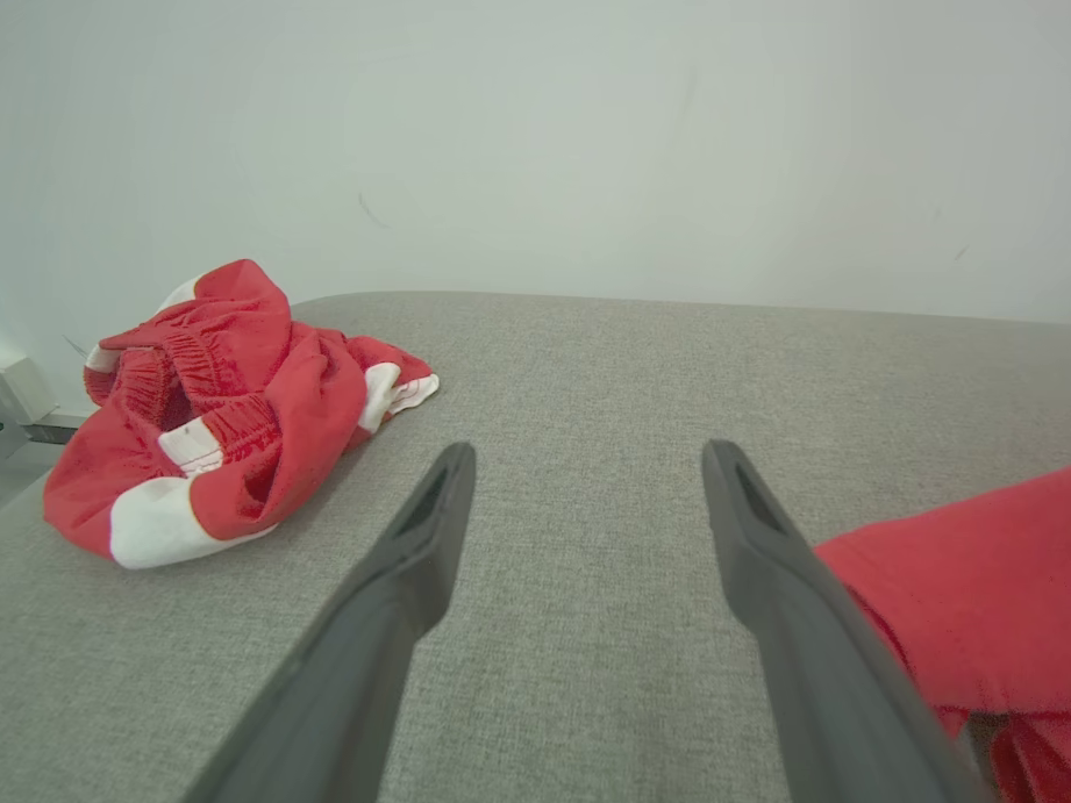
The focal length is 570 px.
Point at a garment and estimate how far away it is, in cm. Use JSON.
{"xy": [248, 439], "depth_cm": 21.8}
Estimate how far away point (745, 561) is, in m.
0.083
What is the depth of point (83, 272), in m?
0.672
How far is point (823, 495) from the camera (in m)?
0.224
